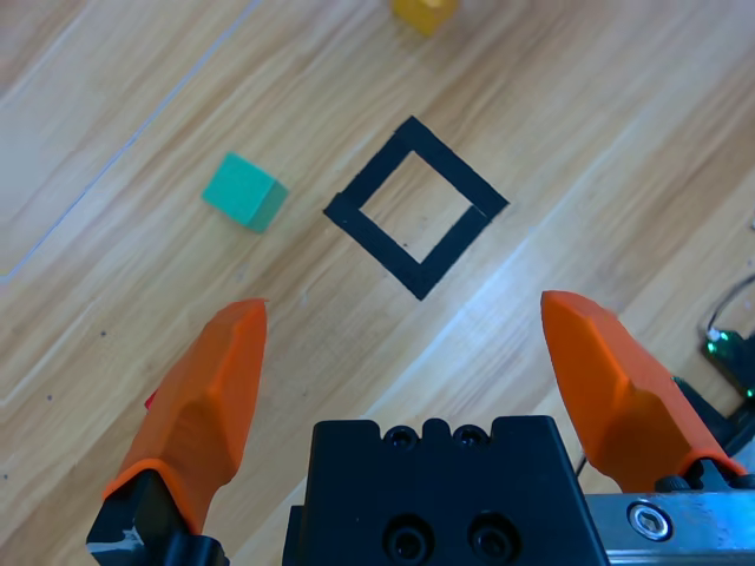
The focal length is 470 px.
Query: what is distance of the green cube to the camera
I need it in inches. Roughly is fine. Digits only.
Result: 13
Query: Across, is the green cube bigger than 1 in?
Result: yes
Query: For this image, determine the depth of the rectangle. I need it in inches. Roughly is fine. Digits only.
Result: 14
